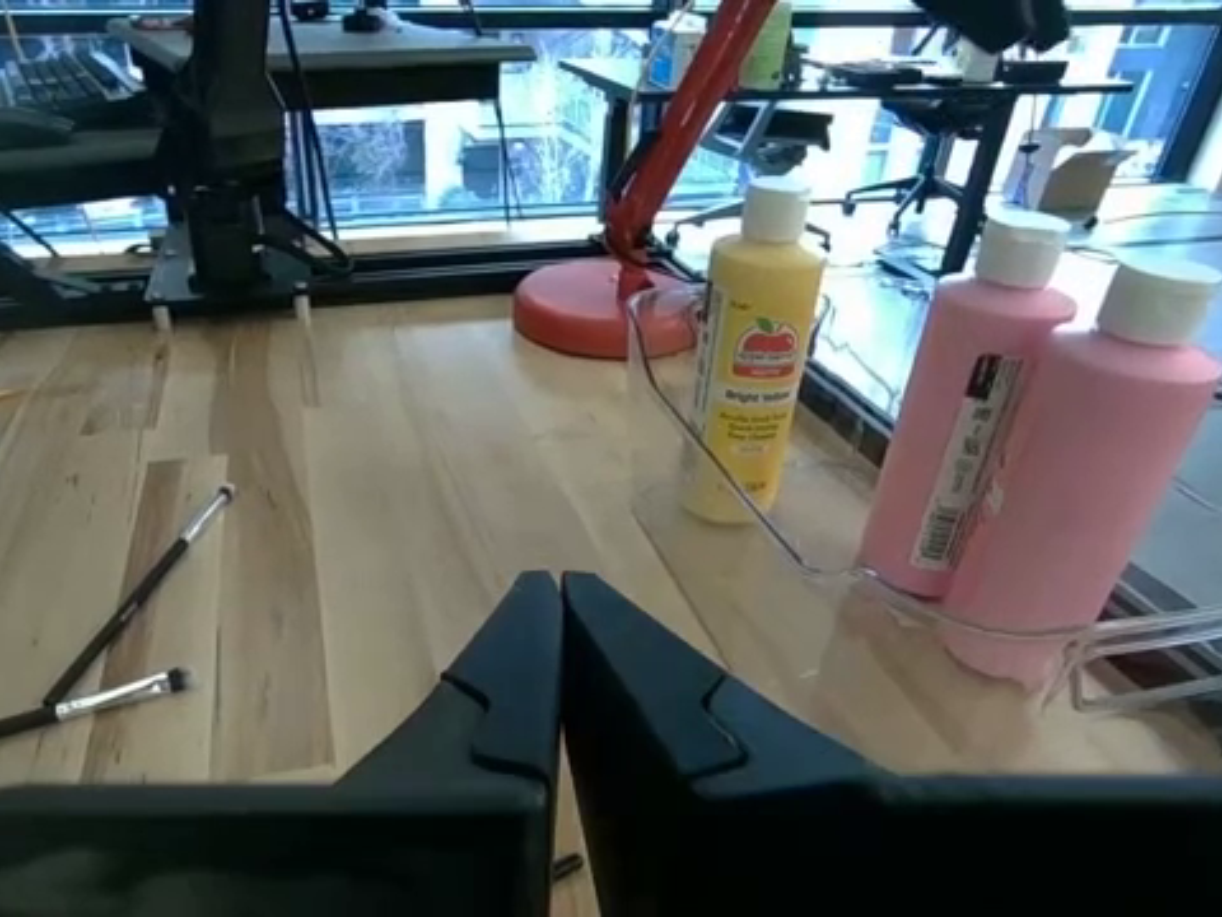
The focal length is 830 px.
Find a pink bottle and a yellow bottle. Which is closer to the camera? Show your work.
Pink bottle: pixel (1001, 309), depth ≈ 30.2 cm
Yellow bottle: pixel (765, 263), depth ≈ 35.0 cm
Compare the depths: 30.2 < 35.0
Closer to the camera: pink bottle
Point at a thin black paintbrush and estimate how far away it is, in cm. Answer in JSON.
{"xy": [171, 683], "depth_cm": 32.3}
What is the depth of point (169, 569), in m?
0.386
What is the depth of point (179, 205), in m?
0.623
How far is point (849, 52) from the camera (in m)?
2.812
